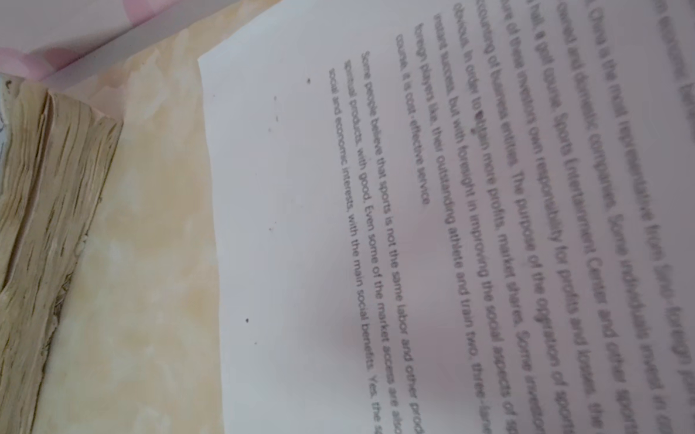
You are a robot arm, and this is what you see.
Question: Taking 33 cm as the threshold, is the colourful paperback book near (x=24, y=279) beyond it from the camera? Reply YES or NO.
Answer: NO.

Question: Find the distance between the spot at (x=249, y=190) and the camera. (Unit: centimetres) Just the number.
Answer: 15.9

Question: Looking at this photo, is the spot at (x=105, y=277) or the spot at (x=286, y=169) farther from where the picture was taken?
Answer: spot at (x=105, y=277)

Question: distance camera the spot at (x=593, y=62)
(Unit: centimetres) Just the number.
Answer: 10.9

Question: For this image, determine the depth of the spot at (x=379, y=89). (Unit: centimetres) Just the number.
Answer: 13.9

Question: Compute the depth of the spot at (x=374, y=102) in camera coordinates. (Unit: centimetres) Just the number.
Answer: 13.9

